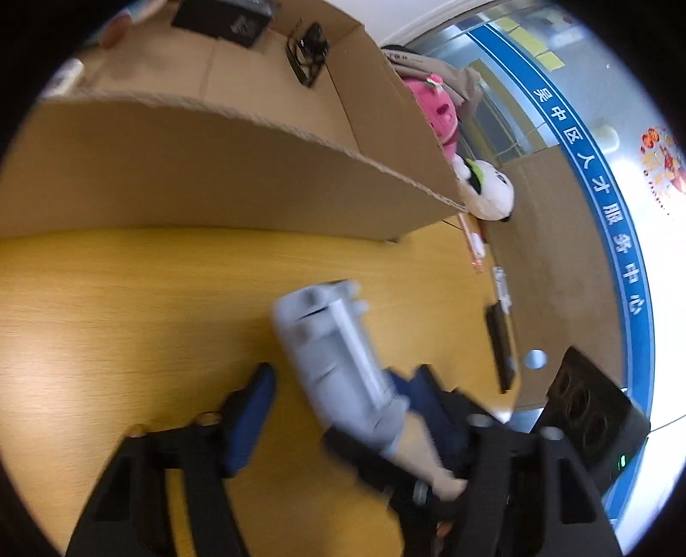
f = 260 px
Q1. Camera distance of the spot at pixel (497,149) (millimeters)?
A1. The depth is 587 mm.

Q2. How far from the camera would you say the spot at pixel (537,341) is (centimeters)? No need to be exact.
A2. Roughly 57 cm from the viewpoint.

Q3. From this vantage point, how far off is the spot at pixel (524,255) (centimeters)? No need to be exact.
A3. I'd say 59 cm.

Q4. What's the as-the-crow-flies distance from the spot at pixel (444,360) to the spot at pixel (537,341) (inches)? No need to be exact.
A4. The distance is about 21 in.

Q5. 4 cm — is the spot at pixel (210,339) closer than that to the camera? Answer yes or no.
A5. No.

